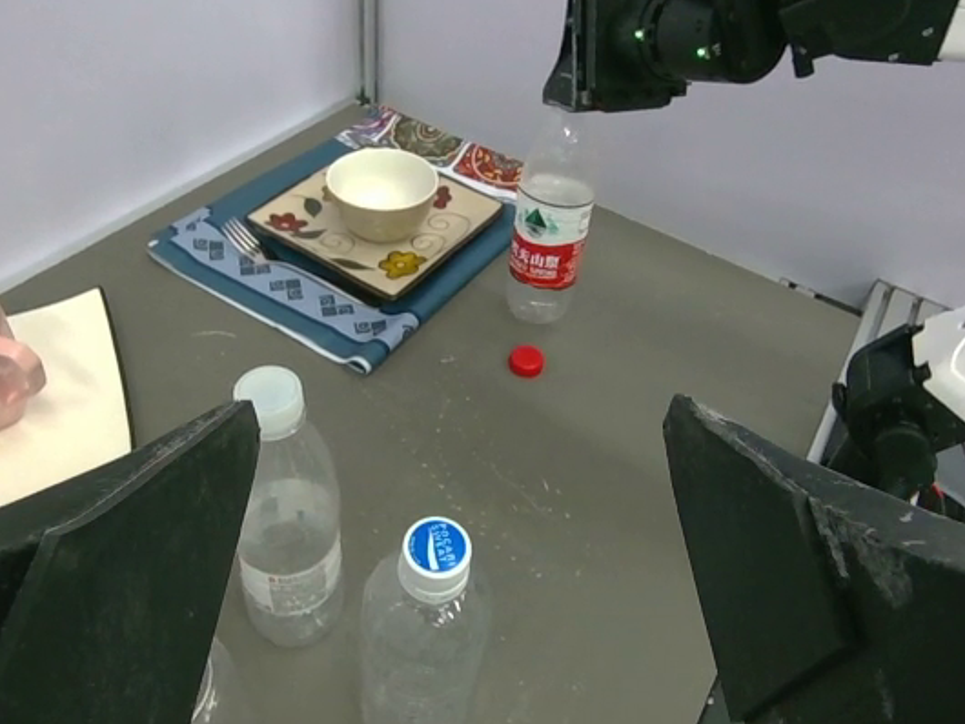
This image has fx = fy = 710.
A curtain is lowered over the photo from its top edge. Which of the blue-capped bottle seen at x=421, y=633 or the white-capped bottle seen at x=284, y=506 gets covered first?
Answer: The white-capped bottle
Compared with the right side of the image, does the left side show more or less of the white-capped bottle seen at x=284, y=506?
Answer: More
